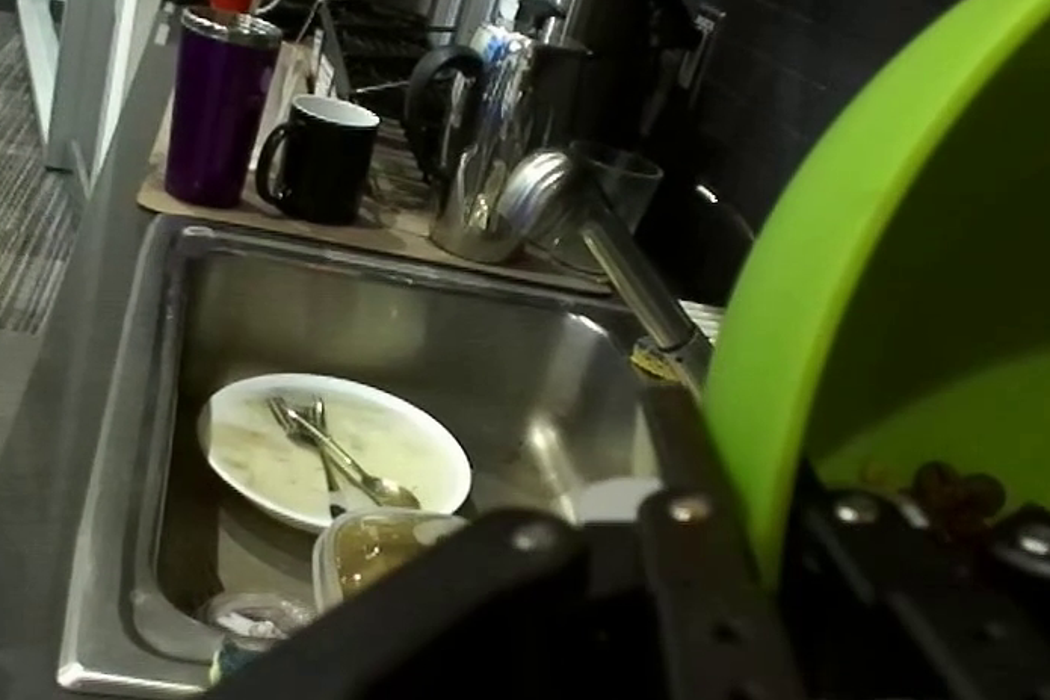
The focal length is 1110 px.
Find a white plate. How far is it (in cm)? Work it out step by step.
Location: (429, 448)
Endpoints: (204, 452), (464, 452)
Span in pixels = 464 − 204 = 260 px
Actual span ≈ 21.1 cm
Distance = focal length × actual span / span in pixels = 1110 × 21.1 / 260 = 90.1 cm
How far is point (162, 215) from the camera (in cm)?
93.3
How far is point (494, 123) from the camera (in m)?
1.01
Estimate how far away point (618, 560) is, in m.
0.13
